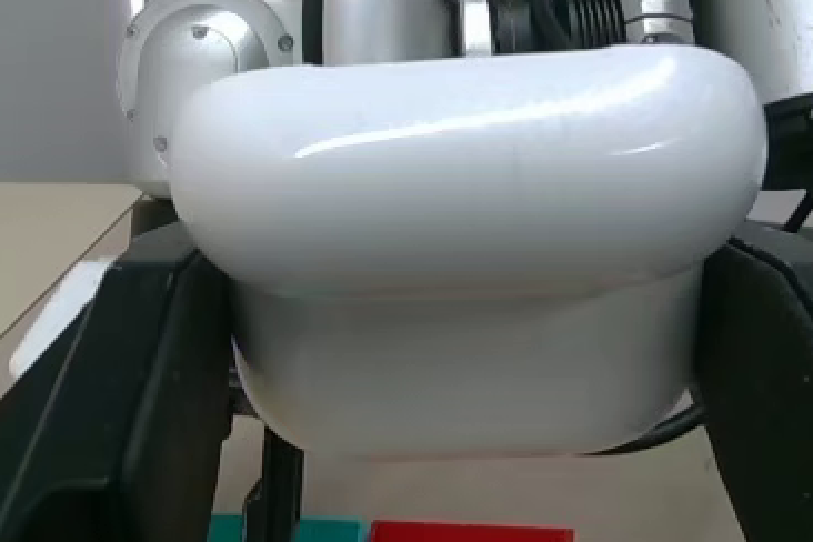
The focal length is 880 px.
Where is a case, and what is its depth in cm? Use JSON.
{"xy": [463, 216], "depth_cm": 7.5}
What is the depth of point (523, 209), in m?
0.075
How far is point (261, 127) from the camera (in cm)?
7.6
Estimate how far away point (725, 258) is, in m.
0.087
